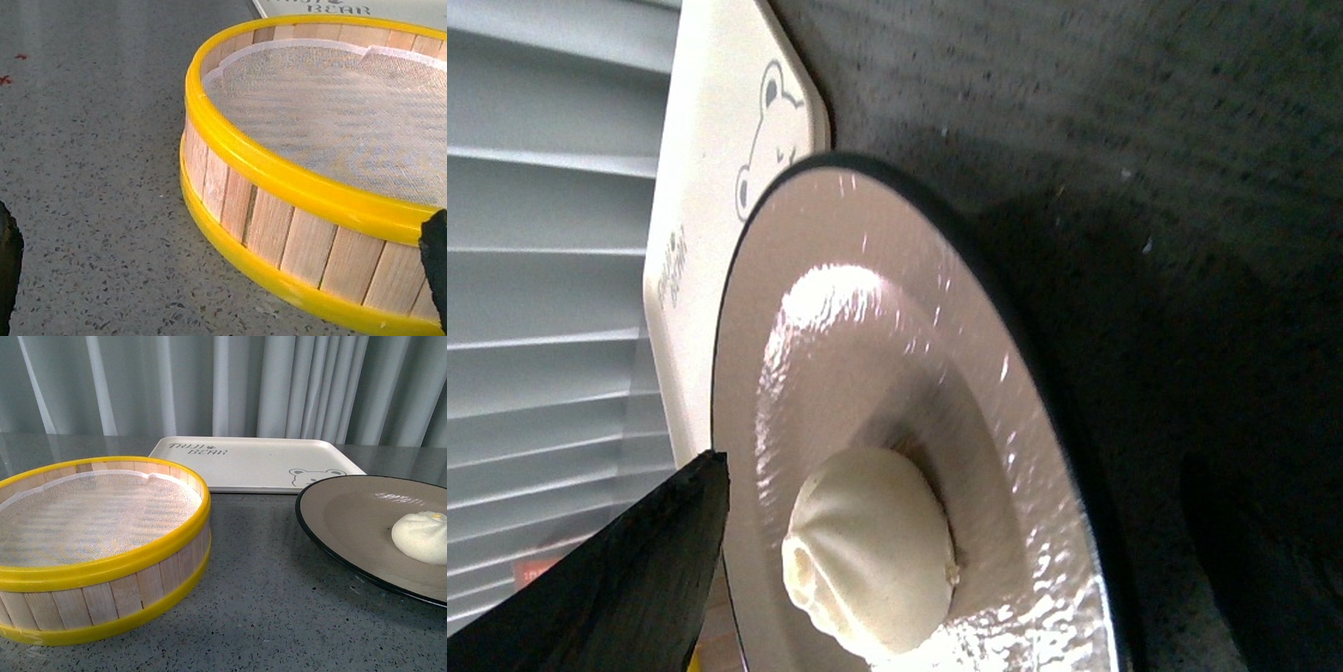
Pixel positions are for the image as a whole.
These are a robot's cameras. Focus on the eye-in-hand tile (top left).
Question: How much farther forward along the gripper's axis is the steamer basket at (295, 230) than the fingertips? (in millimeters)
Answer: Looks like 72 millimeters.

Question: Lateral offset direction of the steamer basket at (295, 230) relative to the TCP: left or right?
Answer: Right!

